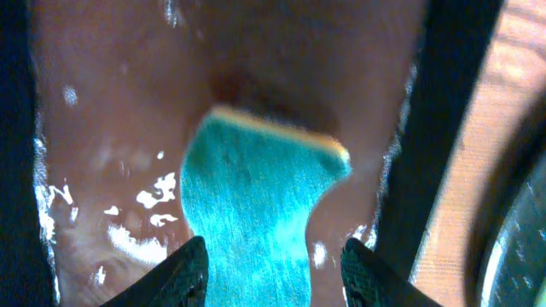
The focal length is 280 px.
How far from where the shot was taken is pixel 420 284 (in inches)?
7.16

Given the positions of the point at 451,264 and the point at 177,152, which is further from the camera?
the point at 451,264

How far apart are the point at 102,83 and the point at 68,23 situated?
0.088ft

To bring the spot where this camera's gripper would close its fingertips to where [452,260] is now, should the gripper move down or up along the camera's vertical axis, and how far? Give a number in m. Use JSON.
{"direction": "down", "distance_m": 0.036}

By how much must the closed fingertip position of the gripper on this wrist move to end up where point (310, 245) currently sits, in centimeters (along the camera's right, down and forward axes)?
(2.2, 1.9, 6.5)

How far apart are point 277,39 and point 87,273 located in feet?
0.523

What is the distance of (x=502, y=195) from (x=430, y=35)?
0.366 feet

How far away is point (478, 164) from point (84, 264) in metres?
0.229

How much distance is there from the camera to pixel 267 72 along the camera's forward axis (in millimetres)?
131

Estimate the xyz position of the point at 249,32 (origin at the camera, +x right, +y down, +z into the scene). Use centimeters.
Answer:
(-1.1, -5.5, 12.6)

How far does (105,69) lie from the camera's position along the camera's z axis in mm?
124

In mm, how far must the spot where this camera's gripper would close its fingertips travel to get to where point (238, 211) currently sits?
36

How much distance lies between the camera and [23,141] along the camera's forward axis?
12.1cm

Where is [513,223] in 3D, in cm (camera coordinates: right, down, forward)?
(14.4, 4.2, 16.5)

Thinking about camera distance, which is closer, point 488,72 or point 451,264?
point 488,72

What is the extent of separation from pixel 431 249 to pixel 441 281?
1.13 inches

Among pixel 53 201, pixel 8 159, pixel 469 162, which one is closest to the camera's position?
pixel 8 159

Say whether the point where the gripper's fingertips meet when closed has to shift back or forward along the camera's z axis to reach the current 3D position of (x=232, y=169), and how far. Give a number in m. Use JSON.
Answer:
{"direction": "forward", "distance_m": 0.027}

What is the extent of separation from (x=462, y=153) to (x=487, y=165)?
19 millimetres

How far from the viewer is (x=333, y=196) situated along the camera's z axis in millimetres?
153

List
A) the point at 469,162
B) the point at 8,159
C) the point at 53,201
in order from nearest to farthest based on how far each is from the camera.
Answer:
the point at 8,159 → the point at 53,201 → the point at 469,162

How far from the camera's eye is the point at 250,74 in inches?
5.15

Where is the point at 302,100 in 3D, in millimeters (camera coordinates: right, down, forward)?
(14, -26, 137)

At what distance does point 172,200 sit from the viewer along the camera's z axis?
144 millimetres

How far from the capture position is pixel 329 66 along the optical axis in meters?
0.134

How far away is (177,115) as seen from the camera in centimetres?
13.3
